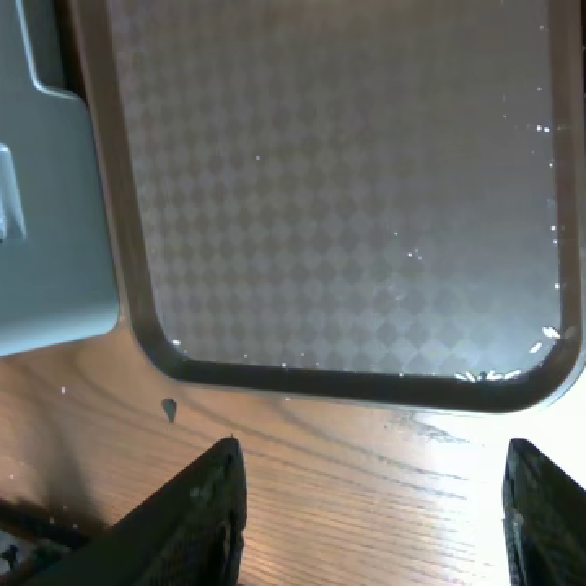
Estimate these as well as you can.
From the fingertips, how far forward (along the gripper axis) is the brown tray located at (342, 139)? 21.3 centimetres.
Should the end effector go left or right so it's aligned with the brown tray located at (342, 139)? Pretty sure it's left.
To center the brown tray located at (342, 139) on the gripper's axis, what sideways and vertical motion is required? Shift 1.5 centimetres left and 2.8 centimetres up.
